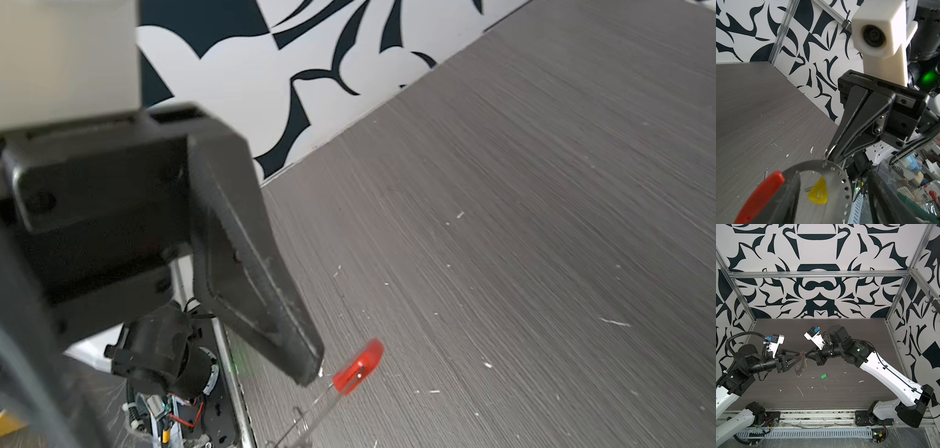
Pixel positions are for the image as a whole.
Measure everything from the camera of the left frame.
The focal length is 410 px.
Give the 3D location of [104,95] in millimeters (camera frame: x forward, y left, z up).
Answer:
(125, 82, 39)

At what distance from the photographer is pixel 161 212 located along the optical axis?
0.467 feet

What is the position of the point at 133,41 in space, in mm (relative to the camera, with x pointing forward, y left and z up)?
(121, 68, 52)

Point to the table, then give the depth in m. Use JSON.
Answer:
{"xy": [620, 222], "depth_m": 0.471}

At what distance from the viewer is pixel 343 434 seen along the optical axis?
41.3cm

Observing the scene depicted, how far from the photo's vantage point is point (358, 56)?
0.701m

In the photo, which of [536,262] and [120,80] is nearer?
[120,80]

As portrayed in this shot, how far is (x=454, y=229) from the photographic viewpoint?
0.520m

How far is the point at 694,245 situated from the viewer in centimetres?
44.0

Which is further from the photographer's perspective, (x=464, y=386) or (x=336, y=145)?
(x=336, y=145)

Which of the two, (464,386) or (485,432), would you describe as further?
(464,386)

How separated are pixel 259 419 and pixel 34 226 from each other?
1.324 ft

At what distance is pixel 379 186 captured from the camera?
0.592m

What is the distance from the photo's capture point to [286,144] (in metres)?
0.731

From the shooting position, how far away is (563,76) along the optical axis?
60.9 cm

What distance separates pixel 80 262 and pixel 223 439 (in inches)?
15.17

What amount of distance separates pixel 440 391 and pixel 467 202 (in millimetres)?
224

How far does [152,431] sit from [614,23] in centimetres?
78.7
